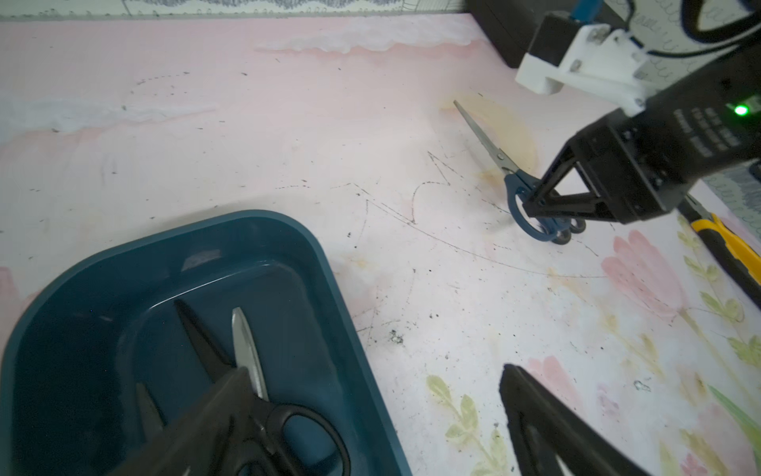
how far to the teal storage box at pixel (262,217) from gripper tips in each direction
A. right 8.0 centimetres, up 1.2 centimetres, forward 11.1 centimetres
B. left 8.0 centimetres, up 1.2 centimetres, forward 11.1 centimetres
B
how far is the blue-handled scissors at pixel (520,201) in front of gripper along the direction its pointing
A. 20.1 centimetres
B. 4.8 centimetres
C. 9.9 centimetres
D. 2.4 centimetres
A
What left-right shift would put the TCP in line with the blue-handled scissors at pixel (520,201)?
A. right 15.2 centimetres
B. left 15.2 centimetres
A
